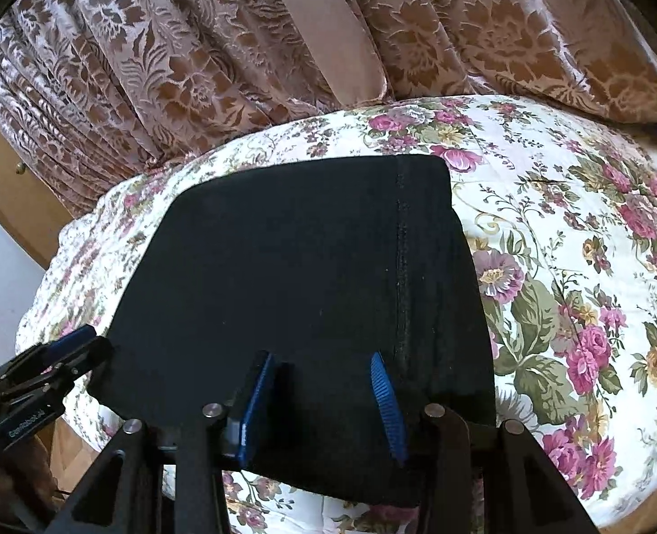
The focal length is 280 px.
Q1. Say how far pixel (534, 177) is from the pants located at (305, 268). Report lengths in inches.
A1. 11.3in

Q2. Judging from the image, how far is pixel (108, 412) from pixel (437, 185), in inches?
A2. 14.7in

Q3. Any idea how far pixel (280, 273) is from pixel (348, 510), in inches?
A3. 5.8in

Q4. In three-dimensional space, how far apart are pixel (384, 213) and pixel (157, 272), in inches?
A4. 7.2in

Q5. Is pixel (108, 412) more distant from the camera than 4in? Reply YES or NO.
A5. YES

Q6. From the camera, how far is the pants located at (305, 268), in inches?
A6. 6.1in

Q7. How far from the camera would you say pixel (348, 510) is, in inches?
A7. 4.4in

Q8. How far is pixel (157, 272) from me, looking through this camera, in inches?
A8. 7.9in

